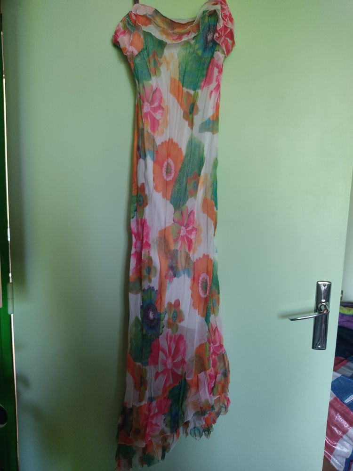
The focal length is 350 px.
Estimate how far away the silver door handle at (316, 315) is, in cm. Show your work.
Endpoints: (318, 281), (313, 349)
Real span ≈ 17.8 cm
Span in pixels = √((318 − 313)² + (349 − 281)²) = 68 px
Depth = focal length × real span ÷ span in pixels = 350 × 17.8 ÷ 68 = 91.6 cm
